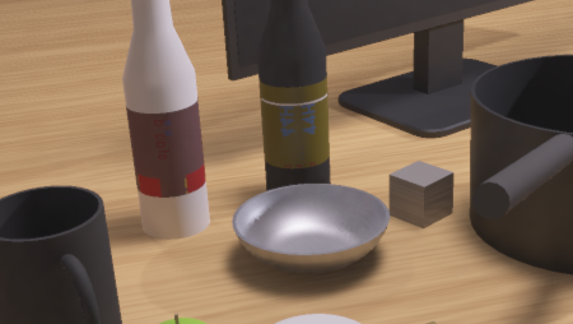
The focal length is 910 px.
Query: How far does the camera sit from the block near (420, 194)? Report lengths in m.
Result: 0.767 m.
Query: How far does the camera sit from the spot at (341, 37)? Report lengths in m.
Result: 0.945 m.
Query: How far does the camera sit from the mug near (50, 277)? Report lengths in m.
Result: 0.586 m.
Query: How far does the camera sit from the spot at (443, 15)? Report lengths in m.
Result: 1.023 m.
